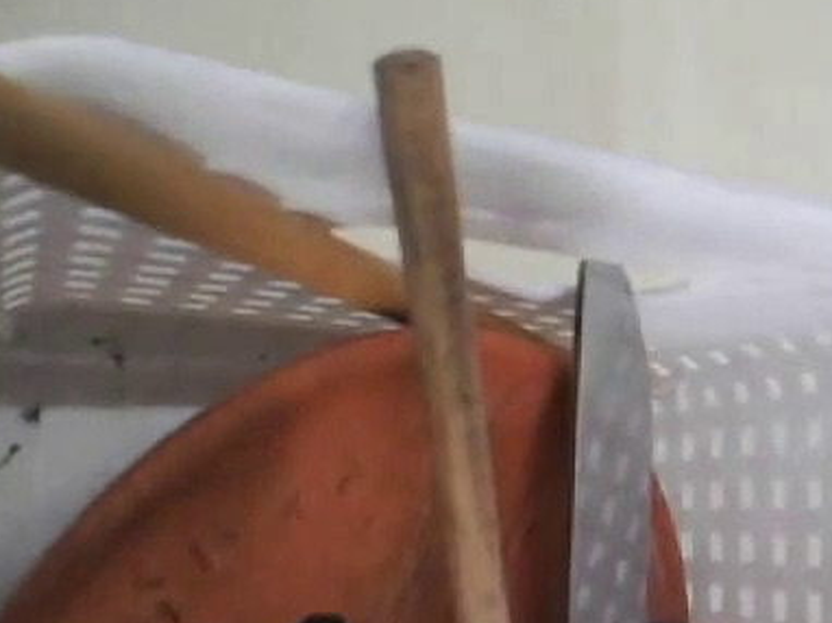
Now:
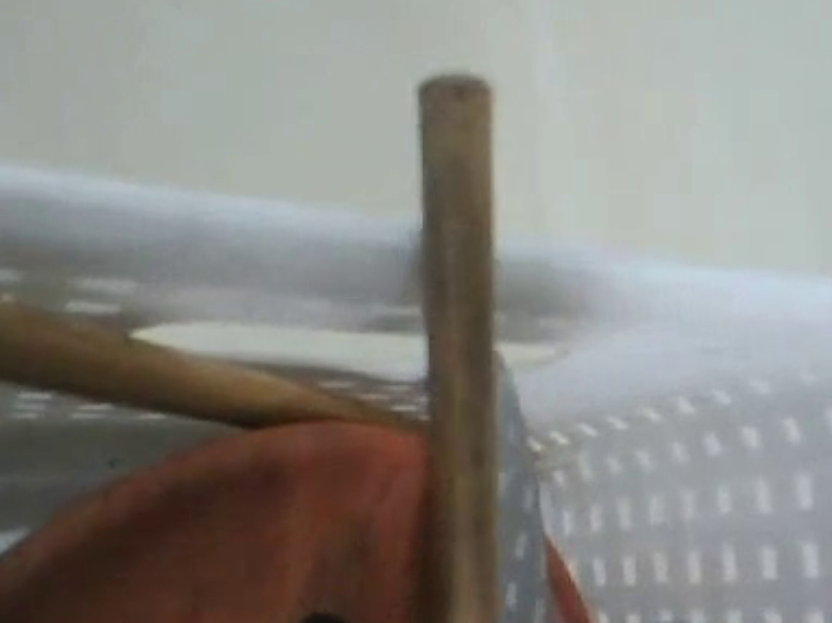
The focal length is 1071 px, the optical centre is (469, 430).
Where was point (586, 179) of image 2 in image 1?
[705, 132]
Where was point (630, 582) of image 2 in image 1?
[716, 506]
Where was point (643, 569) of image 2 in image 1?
[730, 494]
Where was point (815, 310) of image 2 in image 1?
out of view
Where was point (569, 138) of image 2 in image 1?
[692, 91]
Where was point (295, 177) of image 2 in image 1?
hidden
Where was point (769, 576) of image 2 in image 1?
out of view
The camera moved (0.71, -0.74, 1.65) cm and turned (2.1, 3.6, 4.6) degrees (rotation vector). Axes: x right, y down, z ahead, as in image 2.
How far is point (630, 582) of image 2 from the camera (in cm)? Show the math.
In image 1: (716, 506)
Lens distortion: small
Corrected for the turn = (716, 506) rotated by (-2.1, -3.6, -4.6) degrees = (654, 527)
Disparity in y = 527 − 582 = -55 px
Pixels from centre = 527 − 430 = 97 px
Depth = (focal length × move down − pixels from centre × move ahead) / disparity = (1071 × (-0.74) − 97 × 1.65) / (-55) = (-792.54 − 160.05) / (-55) = -952.59 / (-55) = 17.3 cm
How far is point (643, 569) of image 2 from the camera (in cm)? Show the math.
In image 1: (730, 494)
Lens distortion: small
Corrected for the turn = (730, 494) rotated by (-2.1, -3.6, -4.6) degrees = (666, 514)
Disparity in y = 514 − 569 = -55 px
Pixels from centre = 514 − 430 = 84 px
Depth = (focal length × move down − pixels from centre × move ahead) / disparity = (1071 × (-0.74) − 84 × 1.65) / (-55) = (-792.54 − 138.6) / (-55) = -931.14 / (-55) = 16.9 cm
